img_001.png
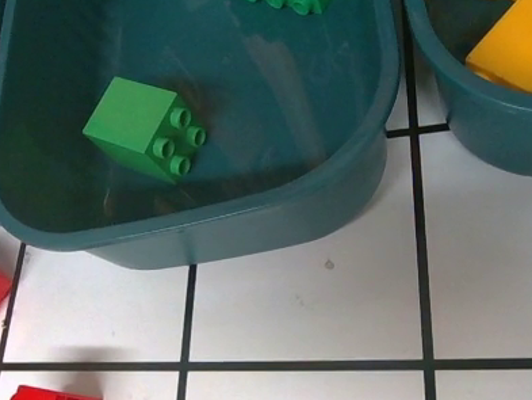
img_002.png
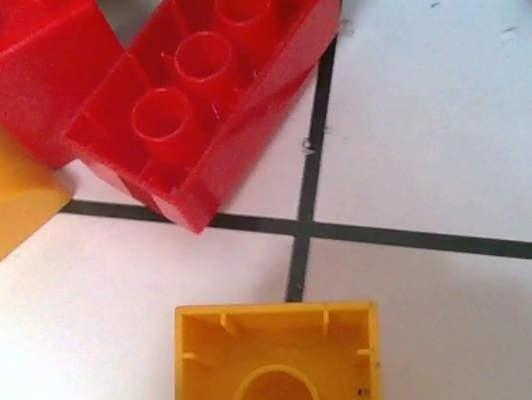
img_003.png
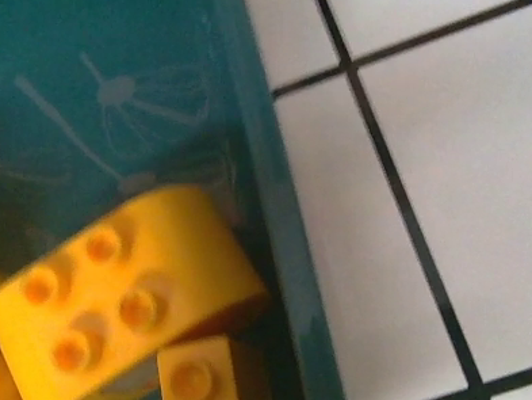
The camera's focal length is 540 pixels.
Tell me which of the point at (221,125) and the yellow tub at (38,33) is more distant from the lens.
the yellow tub at (38,33)

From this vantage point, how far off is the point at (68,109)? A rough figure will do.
roughly 7 inches

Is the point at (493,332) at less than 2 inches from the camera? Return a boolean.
false

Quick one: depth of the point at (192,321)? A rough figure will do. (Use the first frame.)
roughly 9 inches

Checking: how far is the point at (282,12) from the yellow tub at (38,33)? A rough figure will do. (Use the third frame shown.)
roughly 3 inches

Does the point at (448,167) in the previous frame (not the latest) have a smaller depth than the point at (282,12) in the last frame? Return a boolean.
true

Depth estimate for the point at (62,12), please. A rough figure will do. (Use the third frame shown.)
roughly 7 inches

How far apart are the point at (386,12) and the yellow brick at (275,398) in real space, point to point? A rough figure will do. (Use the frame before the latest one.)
roughly 4 inches

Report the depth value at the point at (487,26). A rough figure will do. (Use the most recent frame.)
roughly 6 inches

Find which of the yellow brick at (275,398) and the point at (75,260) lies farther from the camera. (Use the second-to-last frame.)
the point at (75,260)

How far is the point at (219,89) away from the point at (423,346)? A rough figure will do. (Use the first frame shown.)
roughly 6 inches

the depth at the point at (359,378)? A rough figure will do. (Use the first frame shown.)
roughly 8 inches

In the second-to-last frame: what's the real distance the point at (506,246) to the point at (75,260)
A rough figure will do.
roughly 4 inches

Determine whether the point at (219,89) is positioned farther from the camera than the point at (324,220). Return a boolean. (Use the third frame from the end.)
true

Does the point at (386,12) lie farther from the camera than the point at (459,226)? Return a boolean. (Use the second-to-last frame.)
true

